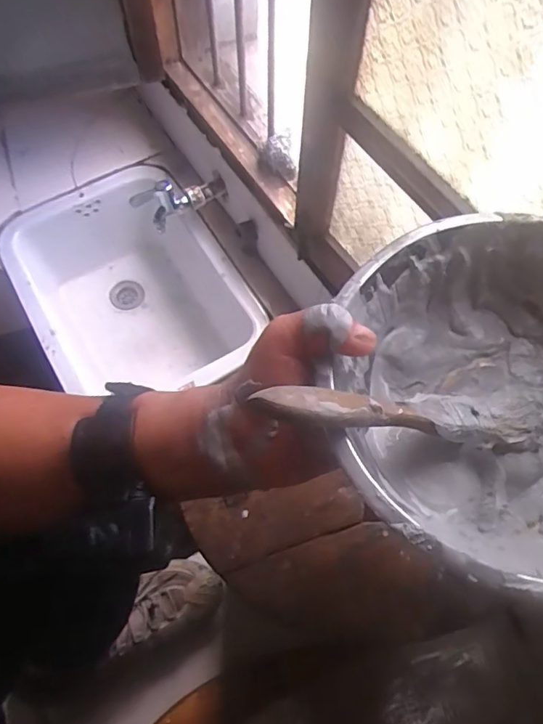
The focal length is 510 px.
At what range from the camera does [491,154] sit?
1.421 feet

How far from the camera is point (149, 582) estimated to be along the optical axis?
659 millimetres

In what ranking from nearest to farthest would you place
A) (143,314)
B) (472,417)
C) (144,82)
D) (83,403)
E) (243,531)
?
(472,417) < (83,403) < (243,531) < (144,82) < (143,314)

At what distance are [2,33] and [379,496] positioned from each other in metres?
0.956

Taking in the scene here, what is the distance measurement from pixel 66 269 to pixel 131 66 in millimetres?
419

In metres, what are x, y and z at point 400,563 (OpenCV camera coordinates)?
(0.092, 0.144, 0.362)

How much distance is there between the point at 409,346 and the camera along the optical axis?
31.5 centimetres

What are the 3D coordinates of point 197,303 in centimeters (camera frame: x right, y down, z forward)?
(-15.3, -12.1, 107.5)

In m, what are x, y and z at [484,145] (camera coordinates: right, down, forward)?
(0.177, -0.179, 0.431)

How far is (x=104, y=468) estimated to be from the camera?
284mm

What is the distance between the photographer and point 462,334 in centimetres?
32.5

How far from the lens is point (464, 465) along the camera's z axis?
27.6 cm

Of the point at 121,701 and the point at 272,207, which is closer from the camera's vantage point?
the point at 121,701

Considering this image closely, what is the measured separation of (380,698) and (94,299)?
87.6 cm

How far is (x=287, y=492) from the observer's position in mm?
386

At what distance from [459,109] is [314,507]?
343 millimetres

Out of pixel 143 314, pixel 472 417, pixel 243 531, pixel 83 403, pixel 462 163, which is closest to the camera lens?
pixel 472 417

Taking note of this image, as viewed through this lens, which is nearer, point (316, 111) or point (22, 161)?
point (316, 111)

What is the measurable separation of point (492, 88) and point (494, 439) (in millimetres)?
285

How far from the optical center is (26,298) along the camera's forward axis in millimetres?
898

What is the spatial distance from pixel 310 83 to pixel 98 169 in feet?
1.994

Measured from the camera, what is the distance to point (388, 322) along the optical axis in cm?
31.6
